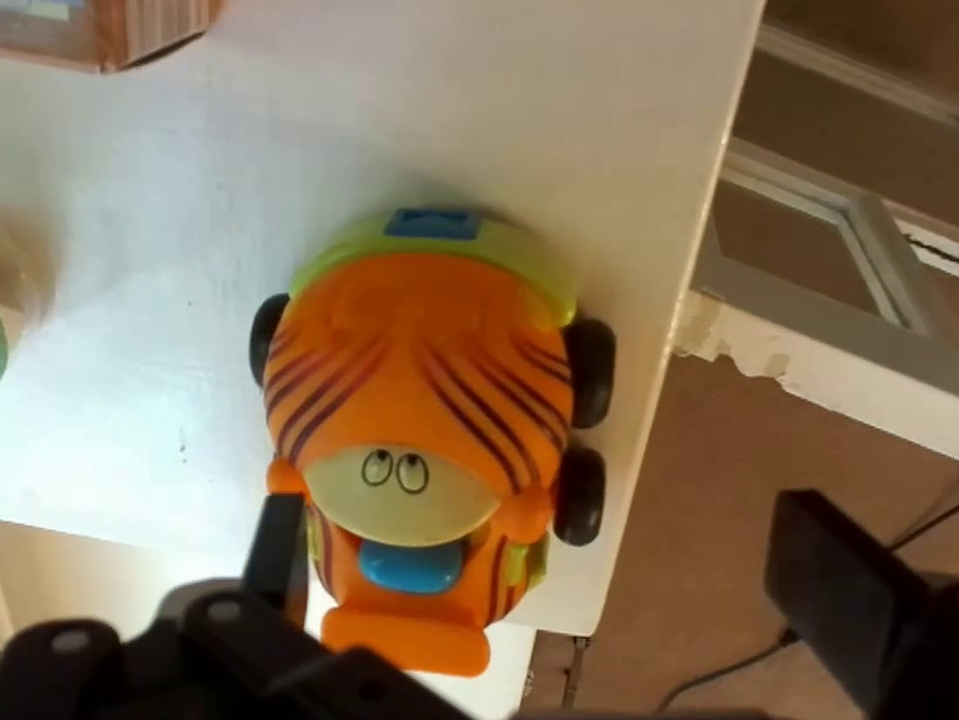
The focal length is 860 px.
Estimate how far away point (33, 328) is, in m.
0.278
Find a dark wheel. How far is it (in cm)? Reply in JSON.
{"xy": [582, 467], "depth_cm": 24.3}
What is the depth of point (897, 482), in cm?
145.8
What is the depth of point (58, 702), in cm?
9.6
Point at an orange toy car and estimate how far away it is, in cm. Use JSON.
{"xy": [430, 367], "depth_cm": 19.5}
